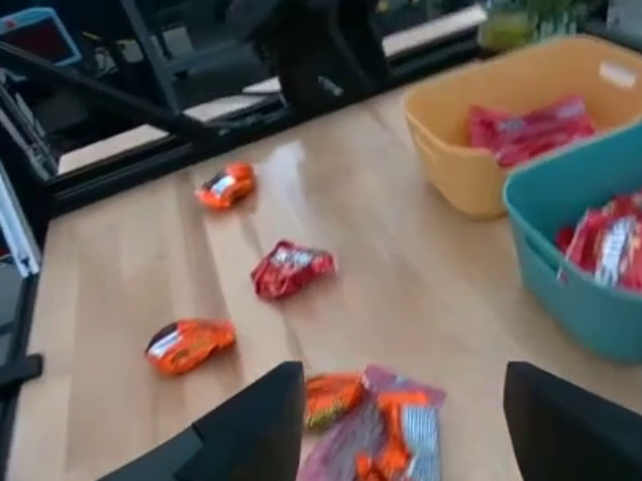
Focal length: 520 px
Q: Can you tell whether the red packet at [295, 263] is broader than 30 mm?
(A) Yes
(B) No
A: A
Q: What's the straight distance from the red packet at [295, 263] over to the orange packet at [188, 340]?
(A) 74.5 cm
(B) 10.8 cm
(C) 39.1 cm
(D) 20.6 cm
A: B
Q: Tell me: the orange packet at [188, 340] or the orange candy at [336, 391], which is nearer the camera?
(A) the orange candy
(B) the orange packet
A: A
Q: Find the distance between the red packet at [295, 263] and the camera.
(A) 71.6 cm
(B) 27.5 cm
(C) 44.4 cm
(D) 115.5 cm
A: C
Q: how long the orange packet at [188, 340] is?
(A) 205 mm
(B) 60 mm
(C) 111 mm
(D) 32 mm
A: B
